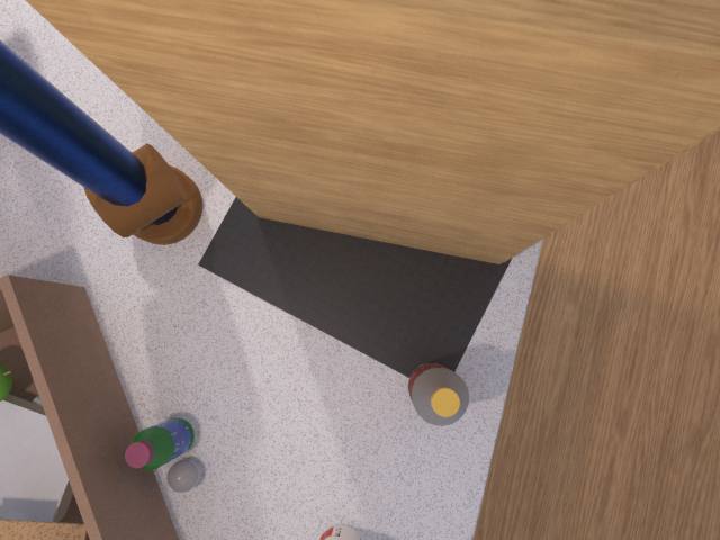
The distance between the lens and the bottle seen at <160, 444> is 27 inches.
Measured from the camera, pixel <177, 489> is 30 inches away.
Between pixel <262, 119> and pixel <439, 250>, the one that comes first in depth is pixel <262, 119>.
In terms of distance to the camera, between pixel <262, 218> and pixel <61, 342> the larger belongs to pixel <262, 218>.
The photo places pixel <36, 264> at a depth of 33 inches.
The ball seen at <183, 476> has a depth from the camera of 30 inches.
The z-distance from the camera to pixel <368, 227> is 29 inches.
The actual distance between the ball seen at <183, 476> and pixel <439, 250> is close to 18 inches.
